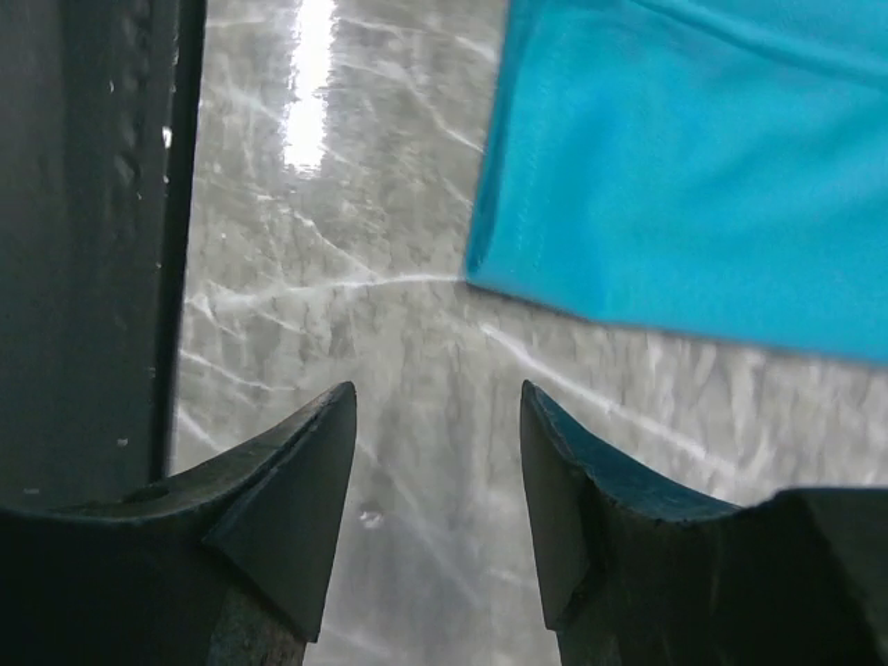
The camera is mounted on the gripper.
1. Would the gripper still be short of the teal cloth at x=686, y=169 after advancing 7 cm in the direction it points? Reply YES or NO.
YES
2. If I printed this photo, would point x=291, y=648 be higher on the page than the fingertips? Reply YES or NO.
NO
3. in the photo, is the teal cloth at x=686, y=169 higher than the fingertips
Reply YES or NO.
YES
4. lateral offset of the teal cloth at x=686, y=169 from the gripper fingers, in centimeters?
8.5 to the right
